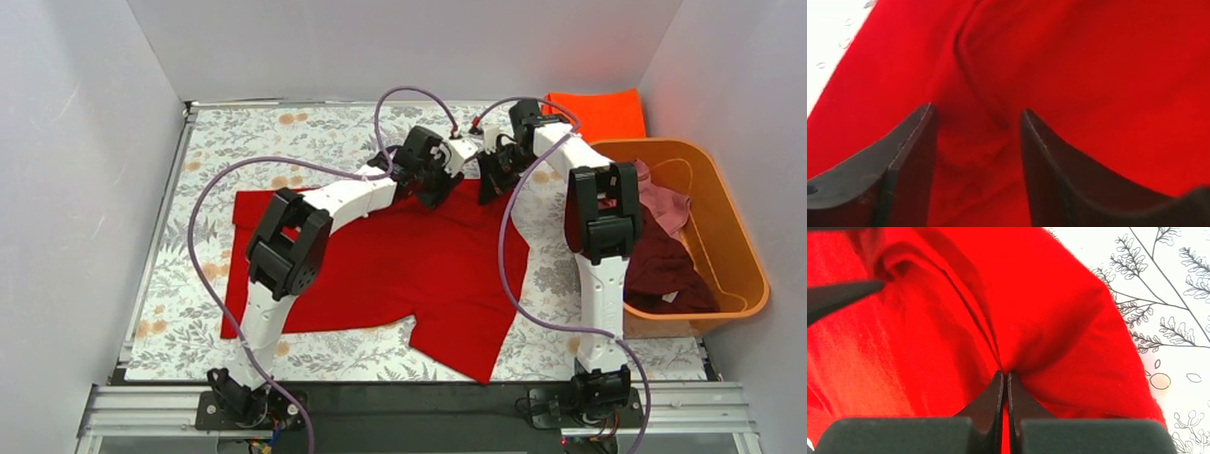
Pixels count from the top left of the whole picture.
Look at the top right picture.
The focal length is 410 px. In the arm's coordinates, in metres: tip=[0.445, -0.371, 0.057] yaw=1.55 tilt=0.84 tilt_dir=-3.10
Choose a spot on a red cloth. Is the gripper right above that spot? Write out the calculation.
Red cloth: pixel (978, 126)
Where the gripper would land: (981, 103)
Gap right in the image ≈ -0.002 m
Gap up in the image ≈ -0.011 m
Image right, in the arm's axes = (cos(yaw), sin(yaw)) = (cos(1.55), sin(1.55)) = (0.021, 1.000)
Image up, in the arm's axes = (-sin(yaw), cos(yaw)) = (-1.000, 0.021)
Move = gap right × image right + gap up × image up = -0.002 × (0.021, 1.000) + (-0.011) × (-1.000, 0.021) = (0.011, -0.002) m
New position = tip + move = (0.445, -0.371) + (0.011, -0.002) = (0.456, -0.373) m
Length of the move = √(0.011² + (-0.002)²) = 0.011 m
Lined up (within 0.02 m)? 0.011 < 0.02, so yes
